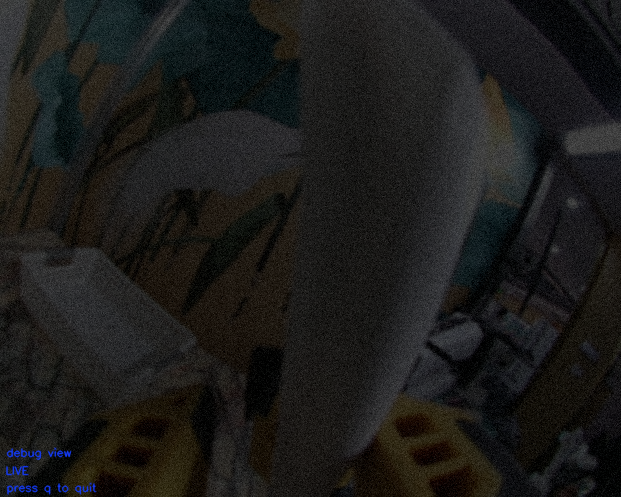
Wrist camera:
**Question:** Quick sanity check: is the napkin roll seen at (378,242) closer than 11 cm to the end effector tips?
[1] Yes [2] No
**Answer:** 1

